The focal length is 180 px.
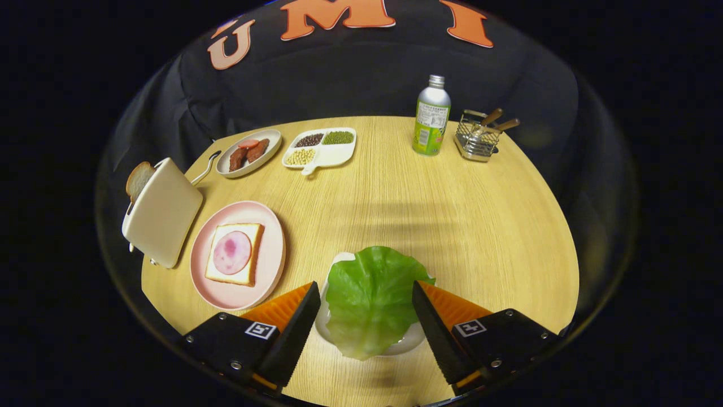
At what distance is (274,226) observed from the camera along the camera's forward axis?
0.259 metres

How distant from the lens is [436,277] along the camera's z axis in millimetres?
211

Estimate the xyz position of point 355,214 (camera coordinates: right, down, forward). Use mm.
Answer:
(-19, 6, 284)

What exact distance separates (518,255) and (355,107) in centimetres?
66.5

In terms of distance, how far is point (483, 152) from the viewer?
319 millimetres

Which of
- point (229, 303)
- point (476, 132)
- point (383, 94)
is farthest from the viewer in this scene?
point (383, 94)

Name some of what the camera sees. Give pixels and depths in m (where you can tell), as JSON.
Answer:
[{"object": "round wooden table", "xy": [452, 226], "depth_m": 0.253}, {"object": "small white tray", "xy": [408, 343]}, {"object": "green bottle", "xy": [431, 117], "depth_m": 0.273}, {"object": "green lettuce leaf", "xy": [370, 299]}, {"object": "pink plate", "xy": [270, 265], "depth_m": 0.228}, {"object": "cream toaster", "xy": [162, 219]}]

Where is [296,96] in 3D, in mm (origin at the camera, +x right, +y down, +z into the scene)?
(-266, -489, 525)

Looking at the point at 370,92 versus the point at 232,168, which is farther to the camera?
the point at 370,92

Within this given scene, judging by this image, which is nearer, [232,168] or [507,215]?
[507,215]

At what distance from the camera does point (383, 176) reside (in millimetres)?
329

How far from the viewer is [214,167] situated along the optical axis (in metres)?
0.427

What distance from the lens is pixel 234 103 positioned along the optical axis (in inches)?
21.53

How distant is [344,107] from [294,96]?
209mm

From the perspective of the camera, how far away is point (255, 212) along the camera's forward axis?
278 millimetres

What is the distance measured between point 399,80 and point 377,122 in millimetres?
200

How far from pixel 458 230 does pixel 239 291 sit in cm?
34.2

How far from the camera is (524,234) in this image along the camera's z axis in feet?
0.737
